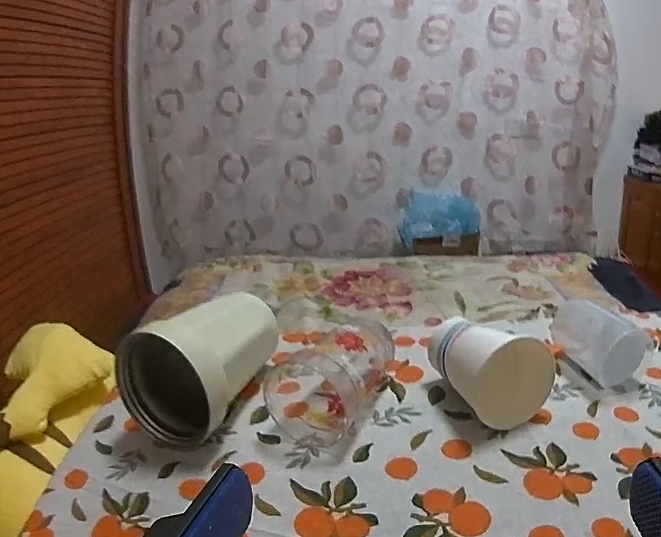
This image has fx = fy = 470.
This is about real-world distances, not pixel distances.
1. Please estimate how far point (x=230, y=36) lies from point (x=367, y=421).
approximately 2.18 m
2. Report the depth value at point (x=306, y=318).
approximately 1.18 m
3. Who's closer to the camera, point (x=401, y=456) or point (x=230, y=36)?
point (x=401, y=456)
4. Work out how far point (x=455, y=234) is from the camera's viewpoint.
approximately 2.08 m
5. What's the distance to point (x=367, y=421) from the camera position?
approximately 0.33 m
